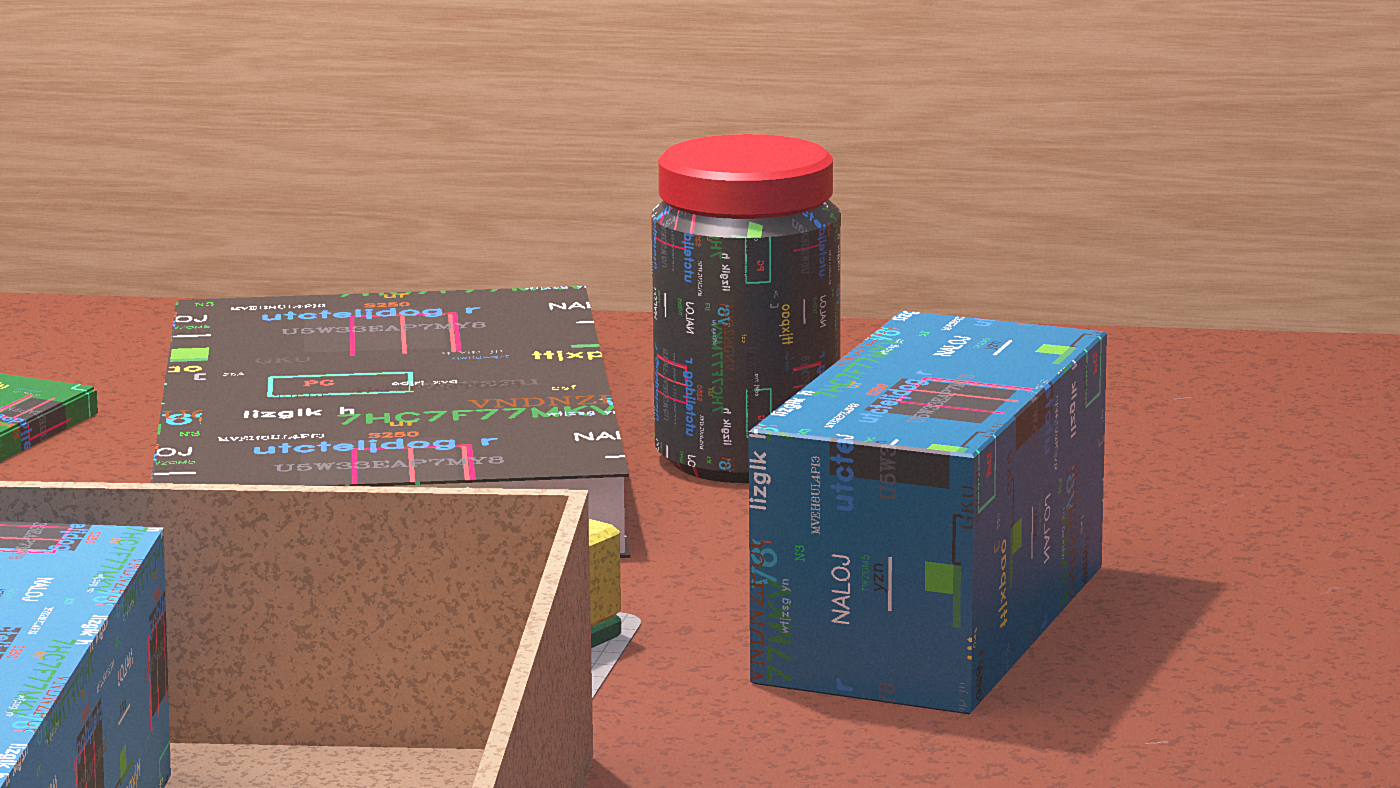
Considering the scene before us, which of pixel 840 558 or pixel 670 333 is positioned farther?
pixel 670 333

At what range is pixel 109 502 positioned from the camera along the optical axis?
1013 millimetres

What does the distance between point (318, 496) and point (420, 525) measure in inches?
1.09

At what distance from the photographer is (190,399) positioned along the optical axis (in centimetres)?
124.8

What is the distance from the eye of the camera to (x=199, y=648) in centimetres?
102.3

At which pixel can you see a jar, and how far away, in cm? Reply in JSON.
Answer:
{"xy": [739, 292], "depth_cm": 122.1}

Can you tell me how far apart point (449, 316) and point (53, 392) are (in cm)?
13.8

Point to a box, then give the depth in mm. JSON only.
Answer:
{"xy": [926, 509], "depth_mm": 1042}

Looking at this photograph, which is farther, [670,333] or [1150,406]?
[1150,406]

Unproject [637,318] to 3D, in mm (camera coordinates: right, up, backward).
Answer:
(-23, 28, -1430)

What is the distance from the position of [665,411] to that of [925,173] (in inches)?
12.55

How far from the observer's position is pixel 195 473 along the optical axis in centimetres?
117.6

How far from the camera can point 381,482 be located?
116.6 centimetres

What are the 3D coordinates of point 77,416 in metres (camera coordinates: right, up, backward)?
(-0.212, -0.008, -1.311)

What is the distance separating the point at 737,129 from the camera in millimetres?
1542

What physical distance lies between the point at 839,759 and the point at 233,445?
26.6cm

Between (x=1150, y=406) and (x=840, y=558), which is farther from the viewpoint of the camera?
(x=1150, y=406)

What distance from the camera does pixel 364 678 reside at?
1.022 meters

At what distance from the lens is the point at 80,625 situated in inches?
36.33
